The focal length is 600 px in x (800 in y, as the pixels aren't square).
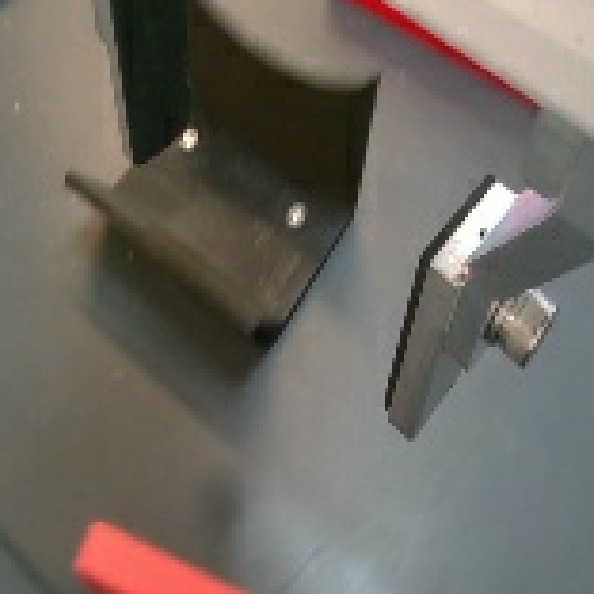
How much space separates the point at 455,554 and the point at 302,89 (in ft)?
0.618

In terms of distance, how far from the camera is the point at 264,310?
30.3 centimetres

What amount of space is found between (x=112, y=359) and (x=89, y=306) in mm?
30

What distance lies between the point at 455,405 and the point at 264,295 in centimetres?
10.5

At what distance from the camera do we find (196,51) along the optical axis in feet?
1.144

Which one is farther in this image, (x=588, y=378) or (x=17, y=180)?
(x=17, y=180)

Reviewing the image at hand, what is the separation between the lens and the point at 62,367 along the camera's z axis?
29.1 centimetres

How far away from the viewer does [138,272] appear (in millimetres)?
322

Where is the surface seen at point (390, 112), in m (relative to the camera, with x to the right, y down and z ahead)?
(0.059, -0.088, 0.396)

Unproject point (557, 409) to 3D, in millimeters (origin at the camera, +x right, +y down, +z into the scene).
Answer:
(130, 43, 305)

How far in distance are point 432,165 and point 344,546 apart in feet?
0.634

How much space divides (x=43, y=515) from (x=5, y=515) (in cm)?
1.7

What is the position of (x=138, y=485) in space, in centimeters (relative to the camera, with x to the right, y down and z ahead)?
(-7.3, 6.6, 26.6)

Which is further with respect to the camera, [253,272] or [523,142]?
[523,142]

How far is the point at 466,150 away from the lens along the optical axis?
38.5 cm

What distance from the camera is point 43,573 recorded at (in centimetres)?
24.4

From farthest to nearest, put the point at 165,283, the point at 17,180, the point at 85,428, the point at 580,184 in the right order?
the point at 17,180, the point at 165,283, the point at 85,428, the point at 580,184

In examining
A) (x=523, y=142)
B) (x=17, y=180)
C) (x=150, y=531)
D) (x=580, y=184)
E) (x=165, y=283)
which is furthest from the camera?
(x=523, y=142)

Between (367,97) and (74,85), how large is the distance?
20.2 cm

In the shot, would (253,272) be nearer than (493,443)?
No

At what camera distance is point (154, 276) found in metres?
0.321

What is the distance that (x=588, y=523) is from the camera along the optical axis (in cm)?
27.8

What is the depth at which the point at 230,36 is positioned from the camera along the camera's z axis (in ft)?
1.079
